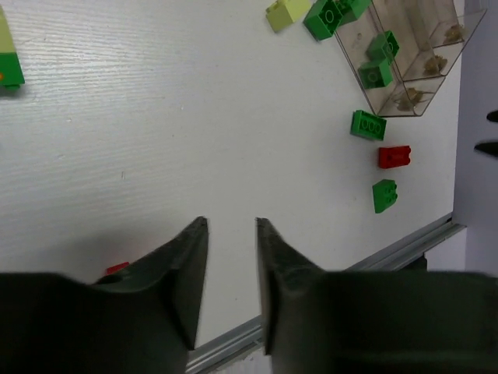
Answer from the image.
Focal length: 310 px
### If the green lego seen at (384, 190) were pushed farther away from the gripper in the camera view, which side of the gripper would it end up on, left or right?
right

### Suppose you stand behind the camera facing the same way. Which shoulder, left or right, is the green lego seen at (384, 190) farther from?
left

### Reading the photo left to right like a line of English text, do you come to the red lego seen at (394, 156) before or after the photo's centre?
after

